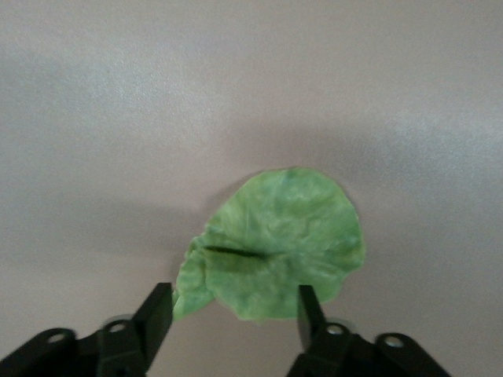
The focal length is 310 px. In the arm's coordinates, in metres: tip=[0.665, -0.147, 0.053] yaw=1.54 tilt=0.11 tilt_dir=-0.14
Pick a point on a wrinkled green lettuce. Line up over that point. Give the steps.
Wrinkled green lettuce: at (275, 252)
Where the gripper would land: (239, 270)
Gap right in the picture ≈ 0.025 m
Gap up in the picture ≈ 0.009 m
Picture right, in the arm's axes = (cos(yaw), sin(yaw)) = (cos(1.54), sin(1.54)) = (0.031, 1.000)
Picture up, in the arm's axes = (-sin(yaw), cos(yaw)) = (-1.000, 0.031)
Move = gap right × picture right + gap up × picture up = 0.025 × (0.031, 1.000) + 0.009 × (-1.000, 0.031) = (-0.008, 0.025) m
Target = tip + move = (0.665, -0.147) + (-0.008, 0.025) = (0.657, -0.122) m
Length of the move = √((-0.008)² + 0.025²) = 0.026 m
Lined up already (within 0.02 m)? 0.026 ≥ 0.02, so no
